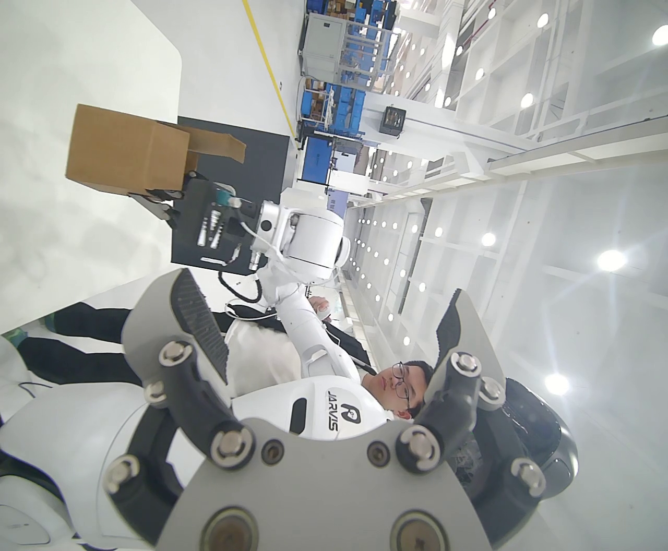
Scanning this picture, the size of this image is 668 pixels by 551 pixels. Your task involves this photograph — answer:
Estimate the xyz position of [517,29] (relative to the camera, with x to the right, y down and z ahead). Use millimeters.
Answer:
(3741, -4868, 4277)

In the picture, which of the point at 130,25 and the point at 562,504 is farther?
the point at 562,504

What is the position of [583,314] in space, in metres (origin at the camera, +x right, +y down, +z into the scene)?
(3.743, 0.519, 3.378)

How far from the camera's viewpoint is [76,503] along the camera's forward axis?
0.932ft

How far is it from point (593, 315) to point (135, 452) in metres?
5.030

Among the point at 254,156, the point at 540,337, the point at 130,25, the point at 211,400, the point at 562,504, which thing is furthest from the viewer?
the point at 540,337

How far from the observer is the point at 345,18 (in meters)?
4.991

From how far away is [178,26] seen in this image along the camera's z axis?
145.5cm

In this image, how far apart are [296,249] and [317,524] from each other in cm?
34.0

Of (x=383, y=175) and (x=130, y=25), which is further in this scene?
(x=383, y=175)

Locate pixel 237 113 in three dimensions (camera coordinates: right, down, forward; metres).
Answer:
(-0.979, -1.838, 2.692)

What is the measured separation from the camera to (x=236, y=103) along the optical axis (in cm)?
261.5

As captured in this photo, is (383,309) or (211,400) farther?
(383,309)

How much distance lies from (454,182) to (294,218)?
7126mm

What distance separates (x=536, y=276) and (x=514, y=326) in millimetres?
938

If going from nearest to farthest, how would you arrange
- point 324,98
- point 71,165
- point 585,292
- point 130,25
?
point 71,165, point 130,25, point 585,292, point 324,98

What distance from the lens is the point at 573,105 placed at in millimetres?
3578

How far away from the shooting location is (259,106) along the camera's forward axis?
3310 mm

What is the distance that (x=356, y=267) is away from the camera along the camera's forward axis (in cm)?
895.6

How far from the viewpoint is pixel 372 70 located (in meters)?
5.397

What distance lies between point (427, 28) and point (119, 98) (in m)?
8.188

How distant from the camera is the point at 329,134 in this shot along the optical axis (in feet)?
21.647

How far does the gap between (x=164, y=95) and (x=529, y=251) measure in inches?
212.03
